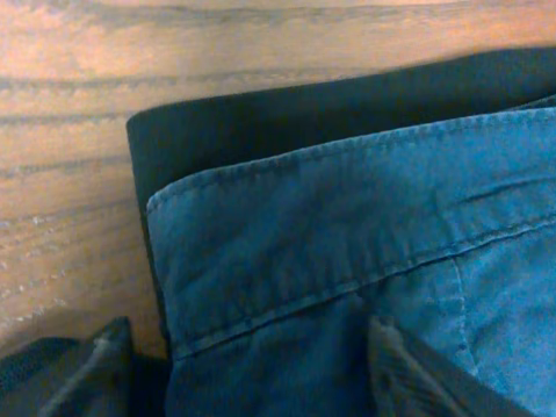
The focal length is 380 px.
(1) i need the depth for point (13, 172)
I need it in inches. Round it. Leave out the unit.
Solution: 4
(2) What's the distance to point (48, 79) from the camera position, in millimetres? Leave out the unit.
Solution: 114
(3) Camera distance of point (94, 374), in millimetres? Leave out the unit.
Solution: 62
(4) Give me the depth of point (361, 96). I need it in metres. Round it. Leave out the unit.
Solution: 0.14
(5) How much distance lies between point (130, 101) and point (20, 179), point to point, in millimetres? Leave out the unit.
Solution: 41
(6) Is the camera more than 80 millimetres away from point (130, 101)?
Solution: Yes.
